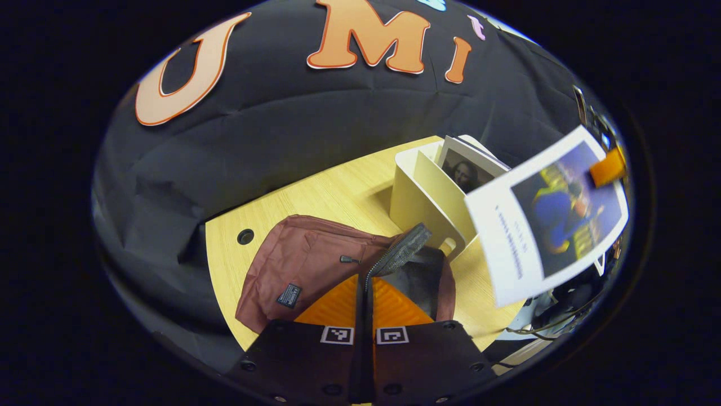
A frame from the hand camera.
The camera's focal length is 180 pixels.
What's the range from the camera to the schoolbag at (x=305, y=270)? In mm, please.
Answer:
approximately 294 mm
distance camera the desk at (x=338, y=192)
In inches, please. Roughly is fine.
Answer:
approximately 21 in
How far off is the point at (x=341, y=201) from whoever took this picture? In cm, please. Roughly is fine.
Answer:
approximately 52 cm
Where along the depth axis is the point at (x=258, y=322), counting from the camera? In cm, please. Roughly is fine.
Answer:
approximately 20 cm
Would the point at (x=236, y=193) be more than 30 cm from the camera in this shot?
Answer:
yes
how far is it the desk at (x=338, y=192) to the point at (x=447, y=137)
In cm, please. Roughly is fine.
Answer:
approximately 35 cm
